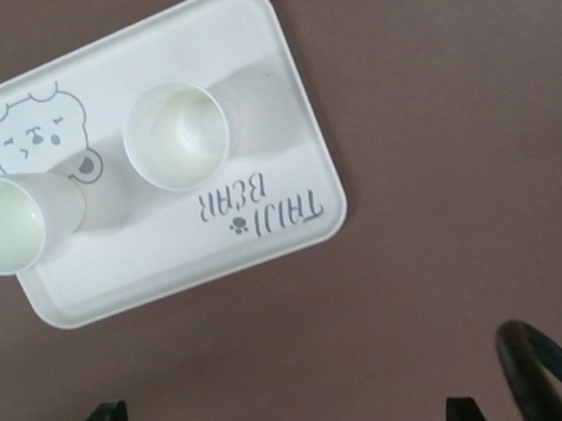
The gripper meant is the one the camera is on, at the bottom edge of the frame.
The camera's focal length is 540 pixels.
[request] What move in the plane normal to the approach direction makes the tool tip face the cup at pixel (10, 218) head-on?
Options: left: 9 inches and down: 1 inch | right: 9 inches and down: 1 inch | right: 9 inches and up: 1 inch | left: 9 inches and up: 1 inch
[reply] left: 9 inches and up: 1 inch
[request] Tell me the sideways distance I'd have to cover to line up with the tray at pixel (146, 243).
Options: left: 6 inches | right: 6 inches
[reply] left: 6 inches
